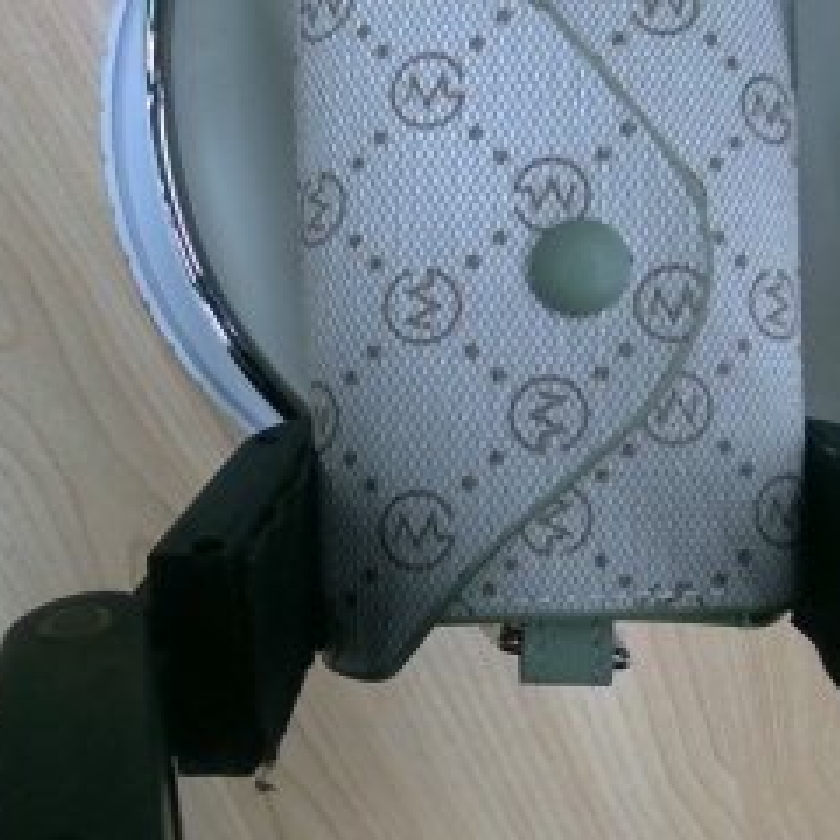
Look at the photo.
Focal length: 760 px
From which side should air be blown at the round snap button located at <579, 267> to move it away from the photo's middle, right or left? Left.
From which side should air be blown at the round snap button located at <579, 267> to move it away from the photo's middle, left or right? Left.
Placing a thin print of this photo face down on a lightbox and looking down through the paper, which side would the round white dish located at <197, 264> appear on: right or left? Right.
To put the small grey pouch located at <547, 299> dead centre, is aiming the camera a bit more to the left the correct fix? No.
